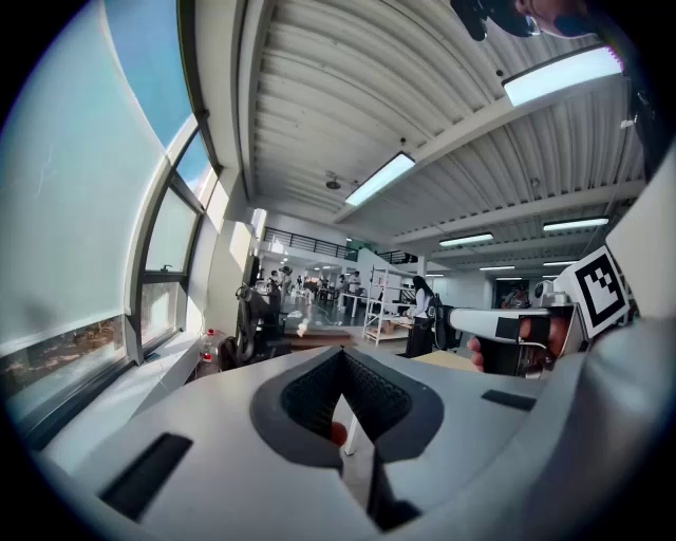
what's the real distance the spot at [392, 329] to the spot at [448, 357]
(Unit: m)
approx 2.87 meters

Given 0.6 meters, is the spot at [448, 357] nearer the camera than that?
no

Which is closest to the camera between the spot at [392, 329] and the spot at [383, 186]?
The spot at [383, 186] is closer to the camera.

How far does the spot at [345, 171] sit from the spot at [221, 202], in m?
Best guess: 1.70 meters.

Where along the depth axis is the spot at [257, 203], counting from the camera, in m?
Somewhere near 2.85 meters.

